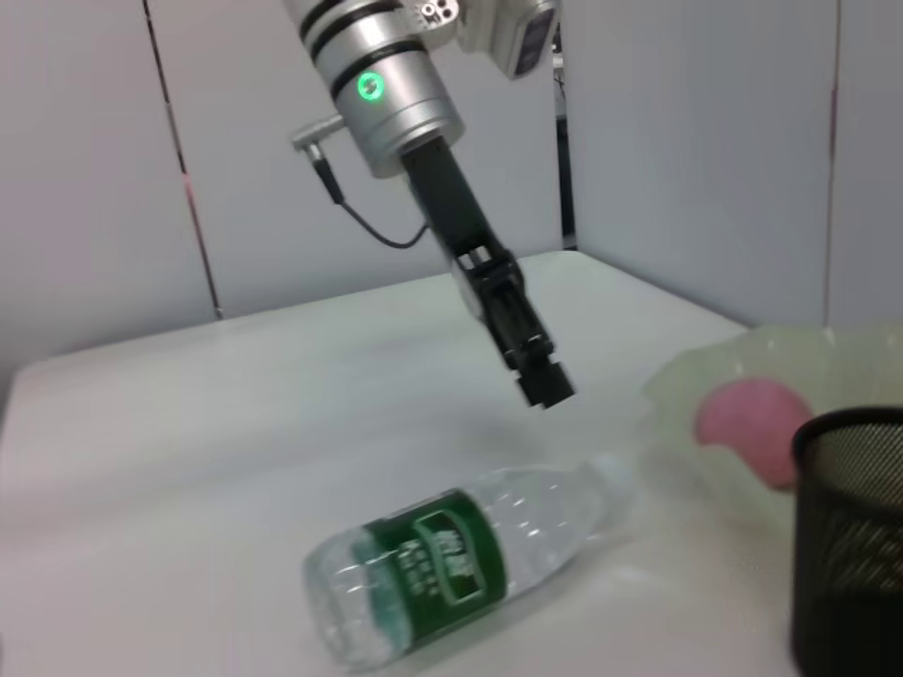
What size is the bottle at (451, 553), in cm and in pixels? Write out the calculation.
True span ≈ 17.8 cm
Opposite edges: (316, 623), (623, 465)
Apparent span = √((623 − 316)² + (623 − 465)²) = 345 px
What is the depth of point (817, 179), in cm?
61.8
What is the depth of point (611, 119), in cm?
86.4
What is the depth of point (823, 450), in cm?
36.4
